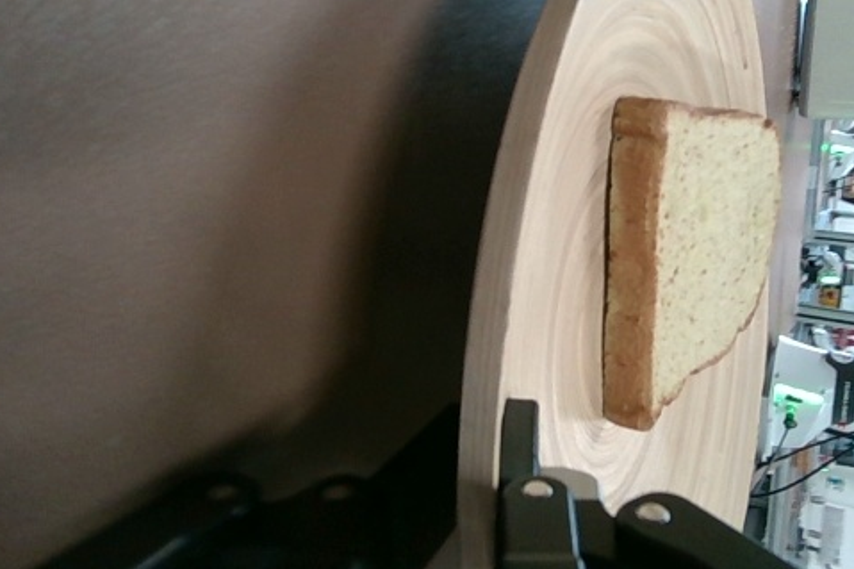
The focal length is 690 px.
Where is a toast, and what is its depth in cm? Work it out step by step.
Location: (689, 250)
Endpoints: (678, 394), (699, 109)
Apparent size = √((699 - 678)² + (394 - 109)²) = 286 px
Real size ≈ 10.8 cm
Depth = focal length · real size / apparent size = 690 · 10.8 / 286 = 26.1 cm
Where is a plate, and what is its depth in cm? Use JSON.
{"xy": [566, 218], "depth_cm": 20.7}
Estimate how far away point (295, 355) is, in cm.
13.8
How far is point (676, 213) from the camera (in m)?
0.239
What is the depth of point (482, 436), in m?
0.126
